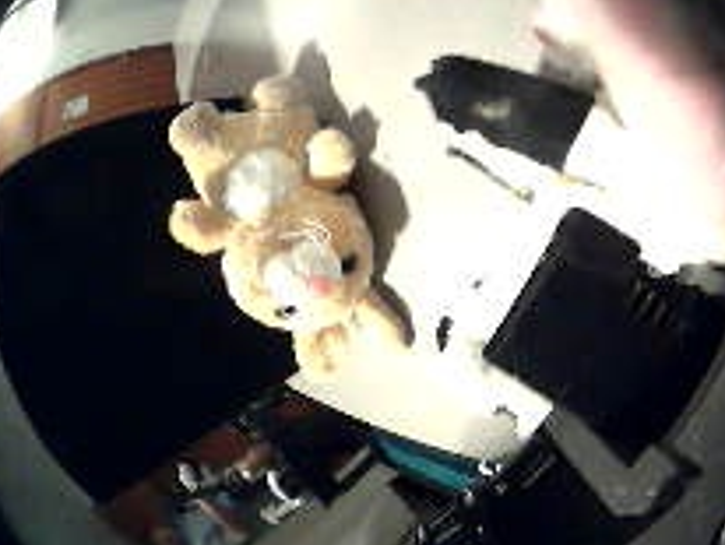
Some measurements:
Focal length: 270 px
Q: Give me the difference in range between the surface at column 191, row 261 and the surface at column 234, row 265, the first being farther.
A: 7.6 centimetres
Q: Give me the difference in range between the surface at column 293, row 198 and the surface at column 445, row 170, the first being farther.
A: 2.2 centimetres
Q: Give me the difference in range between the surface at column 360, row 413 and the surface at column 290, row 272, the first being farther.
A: 17.8 centimetres
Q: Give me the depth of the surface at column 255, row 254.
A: 11.8 centimetres
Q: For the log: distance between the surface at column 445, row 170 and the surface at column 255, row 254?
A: 9.1 centimetres
